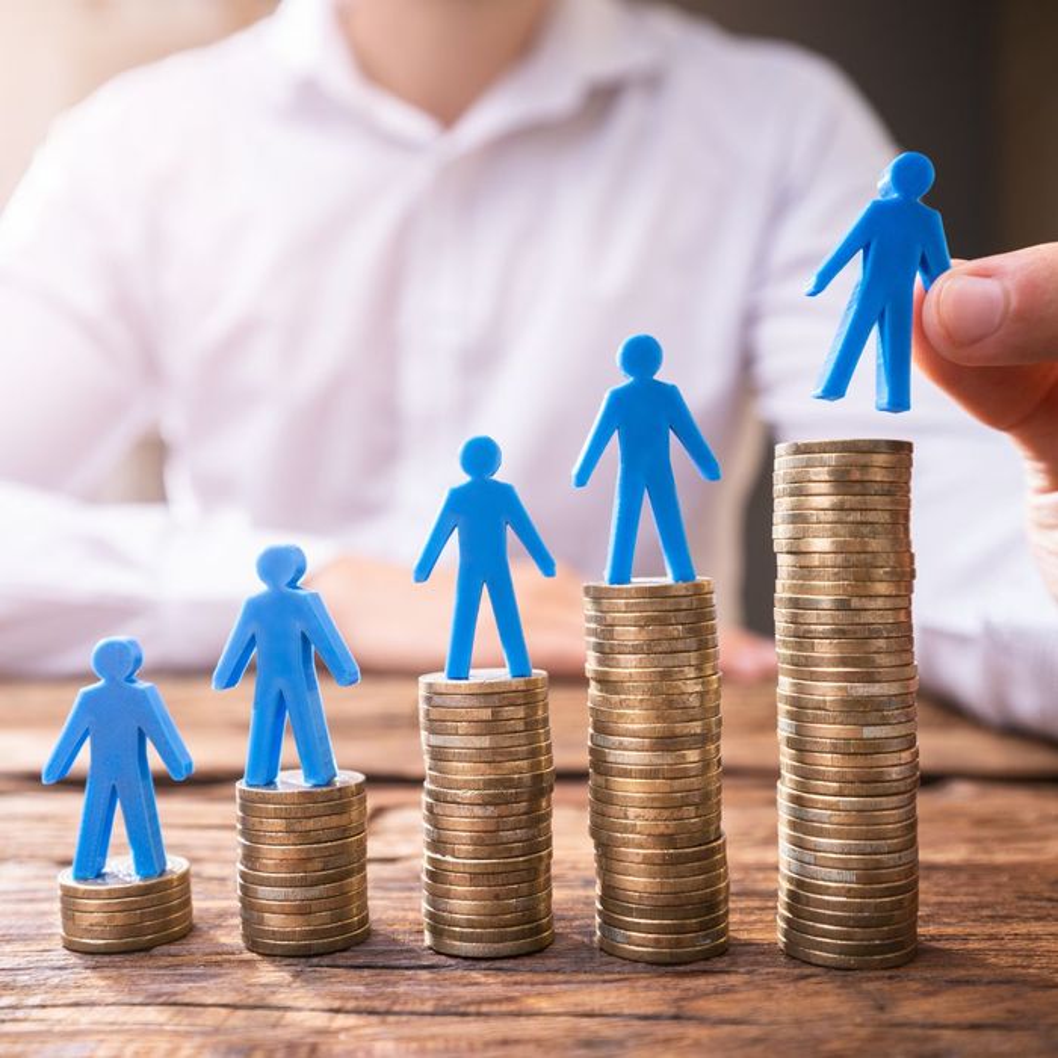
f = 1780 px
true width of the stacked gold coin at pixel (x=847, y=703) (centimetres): 2.3
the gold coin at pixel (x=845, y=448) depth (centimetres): 30.0
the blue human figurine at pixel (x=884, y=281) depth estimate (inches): 12.2
